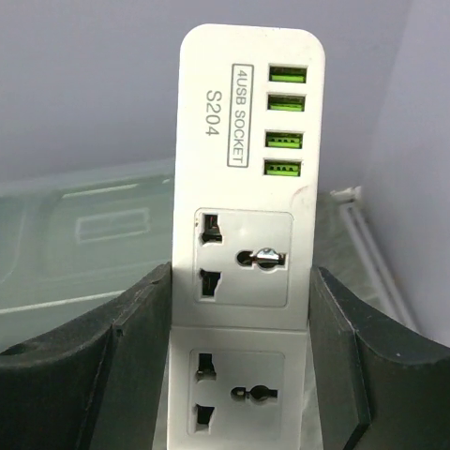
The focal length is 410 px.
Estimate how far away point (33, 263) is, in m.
0.437
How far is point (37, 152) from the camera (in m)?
0.548
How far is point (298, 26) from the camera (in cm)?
49.2
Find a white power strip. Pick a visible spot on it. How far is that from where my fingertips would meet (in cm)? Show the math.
Where the fingertips would meet: pixel (243, 274), depth ≈ 14.9 cm
White power strip: pixel (244, 141), depth ≈ 13.3 cm
Ahead = object depth - fingertip depth = 13.3 - 14.9 = -1.6 cm
Right of the fingertips ≈ 0.1 cm
Down from the fingertips ≈ -4.6 cm
Distance = √(ahead² + right² + down²) = √((-1.6)² + 0.1² + (-4.6)²) = 4.9 cm
